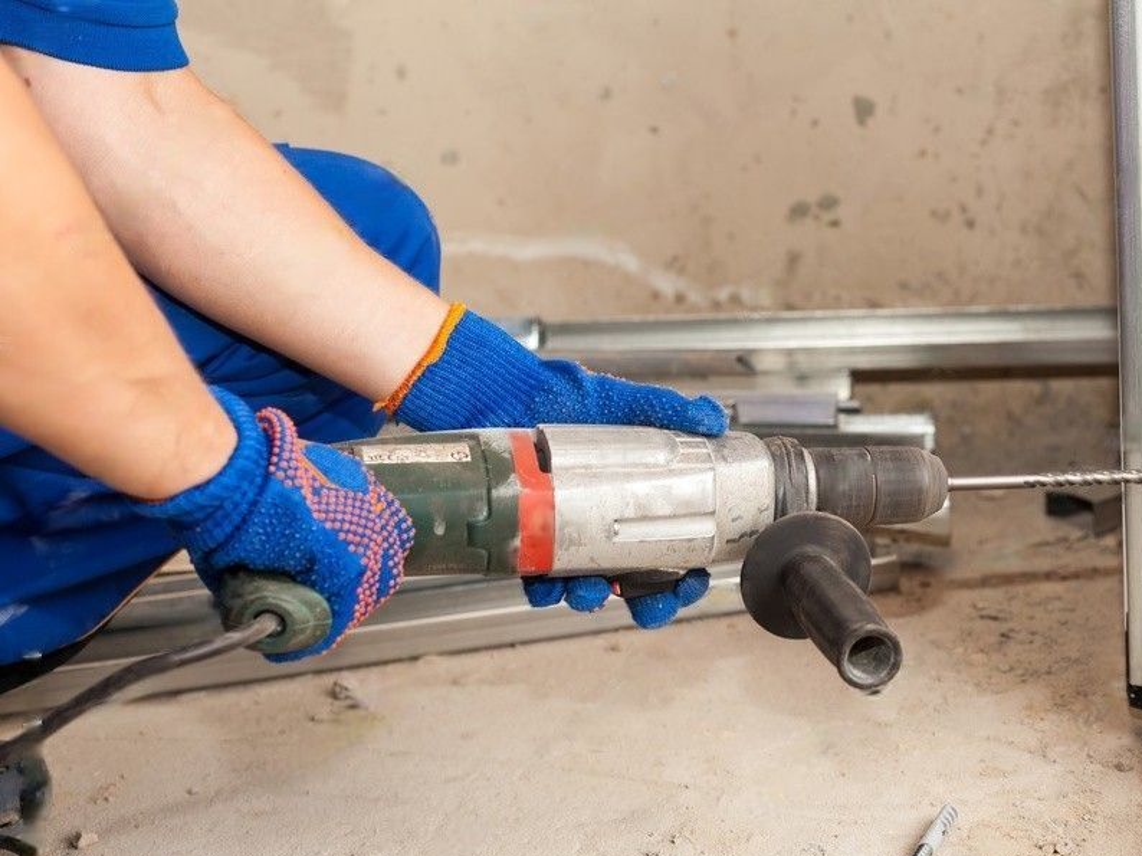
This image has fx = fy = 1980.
Which is closer to where the photo was taken from, the metal rail near (834,341) or the long drill bit?
the long drill bit

How much farther off is the spot at (527,712) than the drill handle grip near (278,603)?
0.394 metres

What is the depth separation between the spot at (97,404) and the drill body near (646,524), the farther of the two?
0.168 metres

Is the blue work glove near (535,399) at a shallower depth than the spot at (137,420)? Return a boolean.
false

